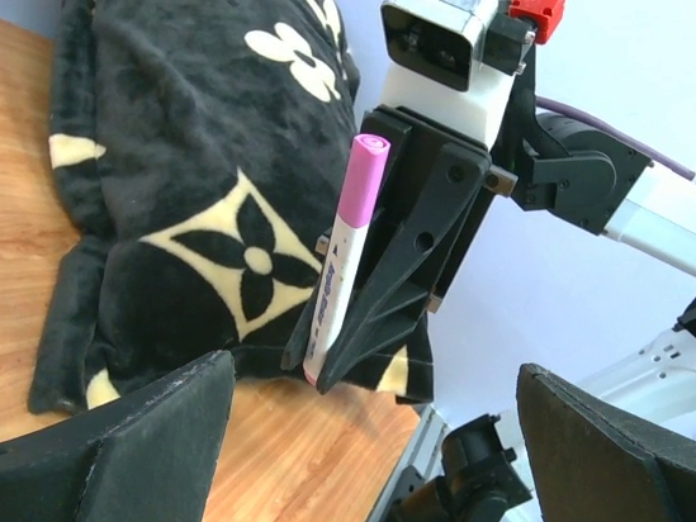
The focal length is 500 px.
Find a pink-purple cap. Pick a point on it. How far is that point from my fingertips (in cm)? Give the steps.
Where the fingertips would meet: at (373, 370), depth ≈ 14.9 cm
Pink-purple cap: at (369, 148), depth ≈ 15.8 cm
Forward = object depth − fingertip depth = 15.8 − 14.9 = 0.9 cm
Right of the fingertips ≈ -0.1 cm
Down from the fingertips ≈ -6.9 cm
Total distance = √(forward² + right² + down²) = √(0.9² + (-0.1)² + (-6.9)²) = 7.0 cm
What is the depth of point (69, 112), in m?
0.47
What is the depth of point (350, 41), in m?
0.77
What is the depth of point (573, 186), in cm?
30.3
